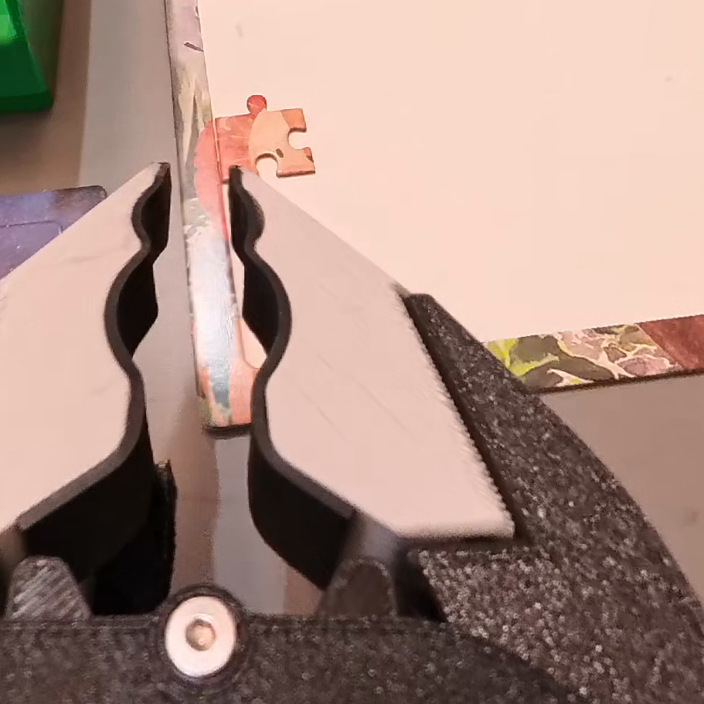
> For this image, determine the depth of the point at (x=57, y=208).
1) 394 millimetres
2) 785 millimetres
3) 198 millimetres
3
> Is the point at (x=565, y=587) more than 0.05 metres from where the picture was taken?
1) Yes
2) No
1
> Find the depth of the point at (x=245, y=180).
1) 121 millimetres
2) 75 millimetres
1
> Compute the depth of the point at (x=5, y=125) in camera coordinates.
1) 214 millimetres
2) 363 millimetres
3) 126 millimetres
1
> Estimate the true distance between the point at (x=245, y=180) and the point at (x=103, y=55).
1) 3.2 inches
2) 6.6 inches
2
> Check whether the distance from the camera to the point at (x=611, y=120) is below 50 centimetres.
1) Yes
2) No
1
